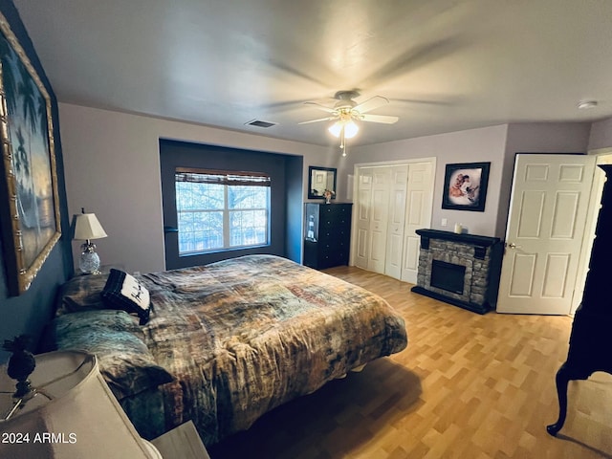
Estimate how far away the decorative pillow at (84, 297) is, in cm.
178.3
